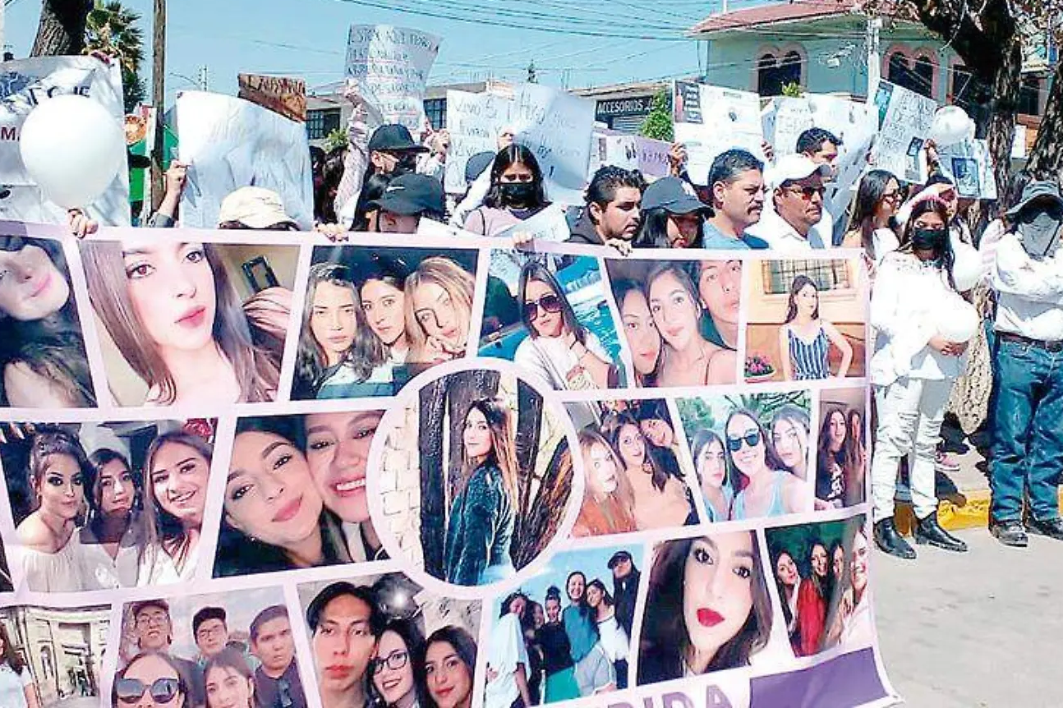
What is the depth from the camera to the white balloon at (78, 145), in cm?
352.1
